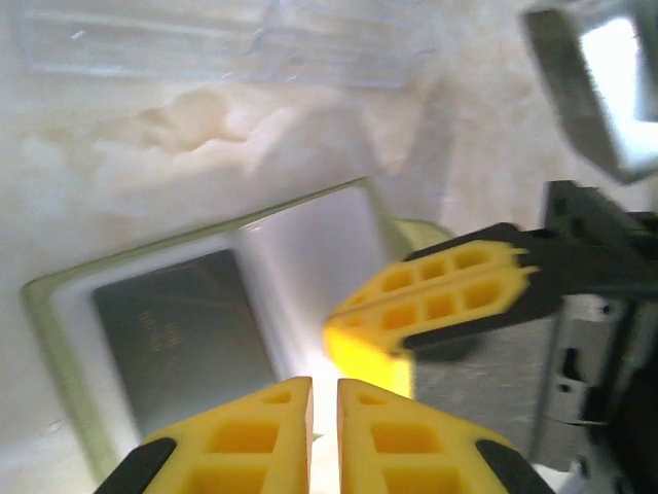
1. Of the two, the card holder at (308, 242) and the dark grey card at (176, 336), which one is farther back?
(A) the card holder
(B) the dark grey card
(A) the card holder
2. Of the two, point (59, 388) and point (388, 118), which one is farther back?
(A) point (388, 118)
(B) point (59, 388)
(A) point (388, 118)
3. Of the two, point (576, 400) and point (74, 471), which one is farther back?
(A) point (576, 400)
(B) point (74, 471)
(B) point (74, 471)
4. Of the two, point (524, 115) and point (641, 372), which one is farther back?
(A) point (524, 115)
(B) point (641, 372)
(A) point (524, 115)
